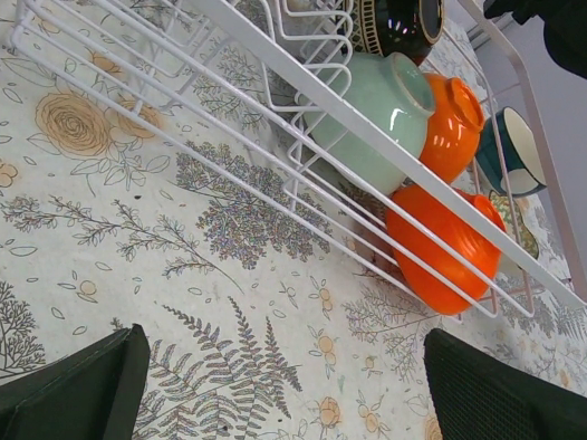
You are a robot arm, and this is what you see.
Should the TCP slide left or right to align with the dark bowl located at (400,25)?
right
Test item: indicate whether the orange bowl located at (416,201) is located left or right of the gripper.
right
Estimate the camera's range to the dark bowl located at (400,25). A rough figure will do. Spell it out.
thirty-six centimetres
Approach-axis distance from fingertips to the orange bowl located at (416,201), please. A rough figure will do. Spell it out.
twenty centimetres
